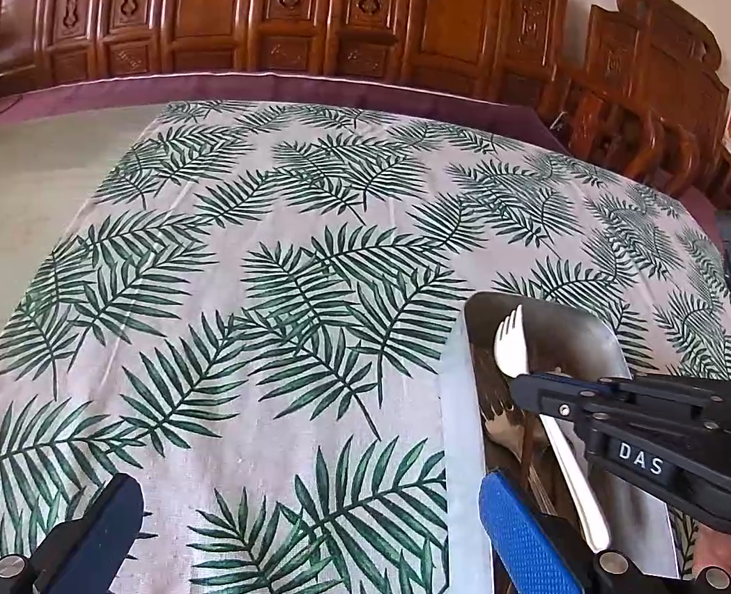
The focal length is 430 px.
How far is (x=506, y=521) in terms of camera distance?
0.093m

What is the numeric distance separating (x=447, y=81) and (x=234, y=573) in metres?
1.287

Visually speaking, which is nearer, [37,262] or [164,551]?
[164,551]

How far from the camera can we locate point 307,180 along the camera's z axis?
42.8cm

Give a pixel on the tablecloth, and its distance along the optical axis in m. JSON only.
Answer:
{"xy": [285, 272], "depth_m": 0.323}

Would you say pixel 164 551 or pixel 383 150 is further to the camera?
pixel 383 150

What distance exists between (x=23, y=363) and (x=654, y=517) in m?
0.413

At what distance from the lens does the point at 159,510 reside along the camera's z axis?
0.599 ft

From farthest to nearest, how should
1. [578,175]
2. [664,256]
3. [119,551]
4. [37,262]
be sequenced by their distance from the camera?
[578,175] > [664,256] > [37,262] > [119,551]

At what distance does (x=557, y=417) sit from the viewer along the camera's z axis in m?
0.186

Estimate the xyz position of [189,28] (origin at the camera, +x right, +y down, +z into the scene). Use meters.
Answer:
(-0.478, -0.815, 1.008)

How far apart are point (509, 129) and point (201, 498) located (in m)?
1.091

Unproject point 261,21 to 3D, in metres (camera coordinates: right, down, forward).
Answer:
(-0.263, -0.805, 1.022)

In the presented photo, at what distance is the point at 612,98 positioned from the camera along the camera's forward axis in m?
0.826

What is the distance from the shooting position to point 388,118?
23.72 inches

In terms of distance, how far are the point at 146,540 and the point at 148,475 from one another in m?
0.037

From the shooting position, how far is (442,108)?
1.027 meters

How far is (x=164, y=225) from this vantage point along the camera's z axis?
346 millimetres

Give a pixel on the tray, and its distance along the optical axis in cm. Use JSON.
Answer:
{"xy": [463, 495], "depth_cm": 19.3}
